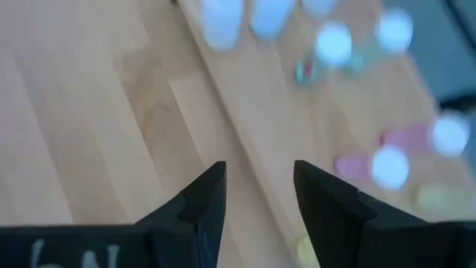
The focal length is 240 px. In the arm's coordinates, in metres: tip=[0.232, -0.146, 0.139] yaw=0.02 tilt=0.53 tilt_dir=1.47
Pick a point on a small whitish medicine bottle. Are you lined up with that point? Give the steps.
Small whitish medicine bottle: at (278, 12)
Spot straight below the gripper: (236, 174)
Gap right in the image ≈ 0.027 m
Gap up in the image ≈ 0.130 m
Image right, in the arm's axes = (cos(yaw), sin(yaw)) = (cos(0.02), sin(0.02)) = (1.000, 0.020)
Image up, in the arm's axes = (-sin(yaw), cos(yaw)) = (-0.020, 1.000)
Move = gap right · image right + gap up · image up = 0.027 · (1.000, 0.020) + 0.130 · (-0.020, 1.000) = (0.024, 0.131) m
New position = tip + move = (0.232, -0.146) + (0.024, 0.131) = (0.256, -0.015) m
Length of the move = √(0.024² + 0.131²) = 0.133 m
Lined up (within 0.02 m)? 0.133 ≥ 0.02, so no
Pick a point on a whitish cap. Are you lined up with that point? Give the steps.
Whitish cap: at (389, 164)
Spot straight below the gripper: (236, 174)
Gap right in the image ≈ 0.098 m
Gap up in the image ≈ 0.007 m
Image right, in the arm's axes = (cos(yaw), sin(yaw)) = (cos(0.02), sin(0.02)) = (1.000, 0.020)
Image up, in the arm's axes = (-sin(yaw), cos(yaw)) = (-0.020, 1.000)
Move = gap right · image right + gap up · image up = 0.098 · (1.000, 0.020) + 0.007 · (-0.020, 1.000) = (0.098, 0.009) m
New position = tip + move = (0.232, -0.146) + (0.098, 0.009) = (0.330, -0.137) m
Length of the move = √(0.098² + 0.009²) = 0.098 m
Lined up (within 0.02 m)? 0.098 ≥ 0.02, so no
